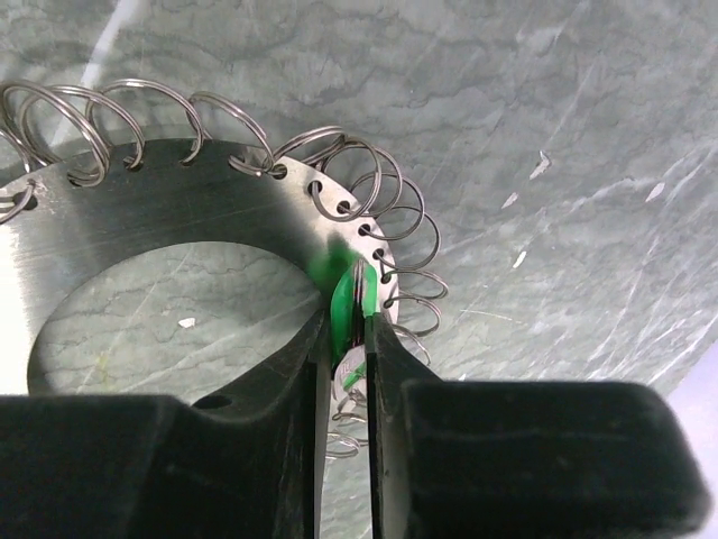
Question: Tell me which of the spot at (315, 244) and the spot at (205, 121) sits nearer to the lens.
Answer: spot at (205, 121)

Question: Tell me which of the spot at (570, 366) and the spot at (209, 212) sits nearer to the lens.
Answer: spot at (209, 212)

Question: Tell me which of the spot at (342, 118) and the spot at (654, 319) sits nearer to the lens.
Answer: spot at (342, 118)

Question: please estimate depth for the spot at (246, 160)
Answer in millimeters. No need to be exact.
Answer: 112

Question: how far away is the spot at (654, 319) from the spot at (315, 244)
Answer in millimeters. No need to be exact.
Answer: 240

